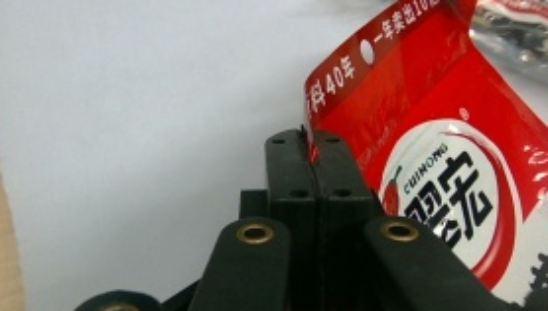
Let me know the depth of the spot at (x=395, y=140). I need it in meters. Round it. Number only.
0.17

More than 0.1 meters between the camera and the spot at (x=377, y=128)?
Yes

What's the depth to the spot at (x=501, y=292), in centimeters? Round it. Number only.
15

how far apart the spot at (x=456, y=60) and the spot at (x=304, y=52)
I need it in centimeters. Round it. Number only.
7

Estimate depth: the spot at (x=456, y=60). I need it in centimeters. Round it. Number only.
18

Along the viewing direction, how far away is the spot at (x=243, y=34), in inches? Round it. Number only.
8

